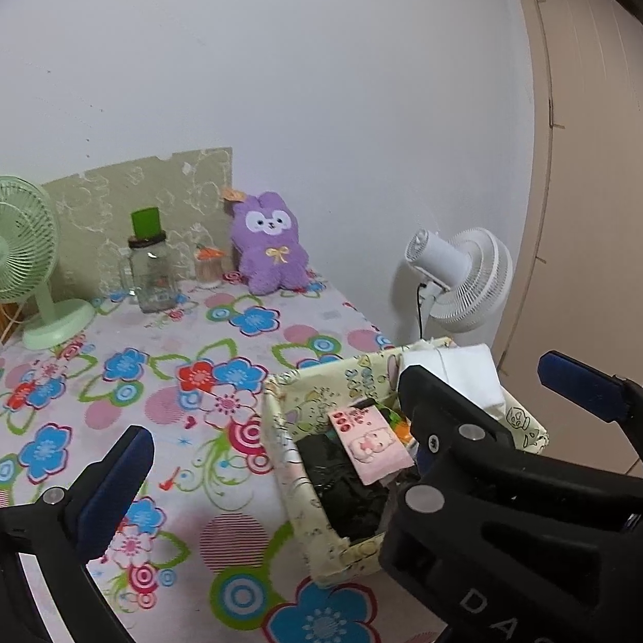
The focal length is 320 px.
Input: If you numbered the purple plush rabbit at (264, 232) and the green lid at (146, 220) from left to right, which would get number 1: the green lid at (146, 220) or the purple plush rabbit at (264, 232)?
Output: The green lid
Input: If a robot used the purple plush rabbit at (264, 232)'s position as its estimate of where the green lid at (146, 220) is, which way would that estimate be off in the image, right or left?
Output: Right
